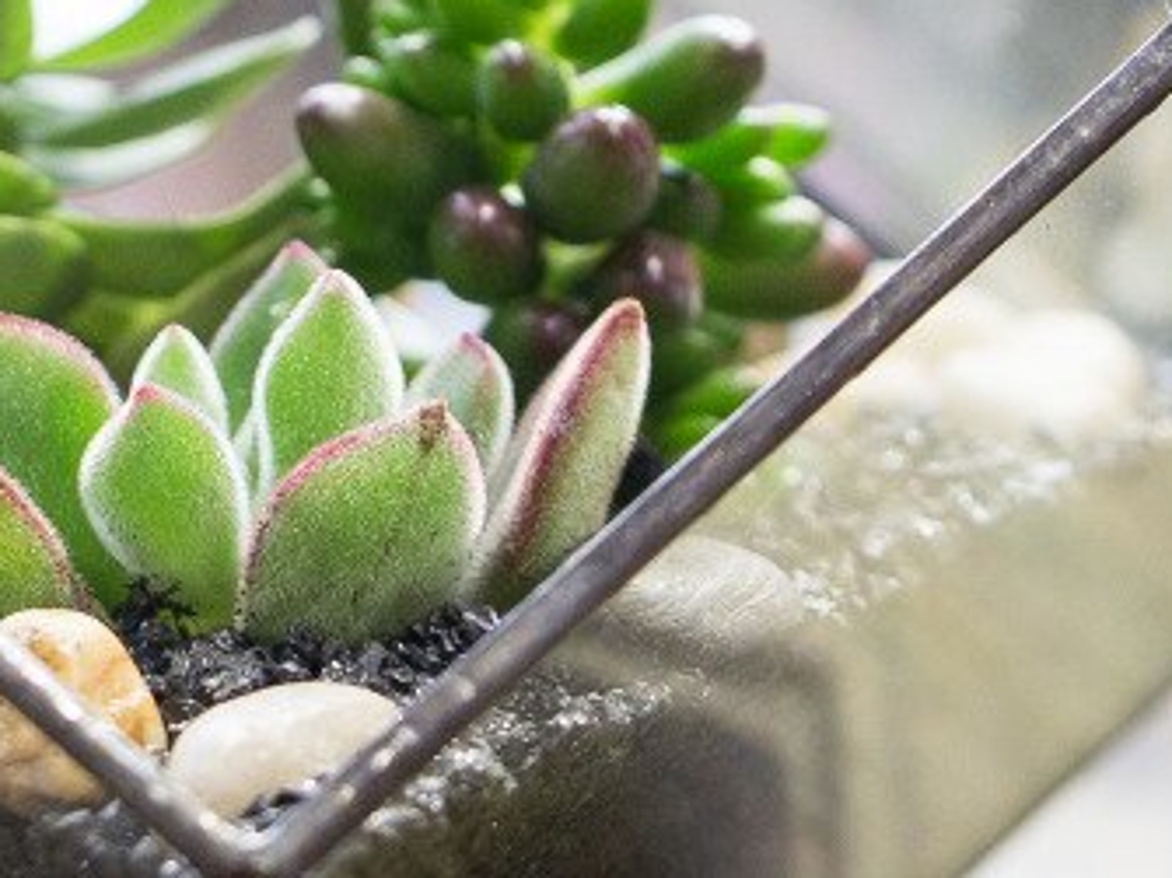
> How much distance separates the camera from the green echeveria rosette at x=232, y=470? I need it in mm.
Approximately 412 mm.
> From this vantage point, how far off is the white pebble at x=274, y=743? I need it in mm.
The depth is 400 mm.
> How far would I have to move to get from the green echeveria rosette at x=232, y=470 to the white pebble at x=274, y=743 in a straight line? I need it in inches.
It's about 0.8 in.
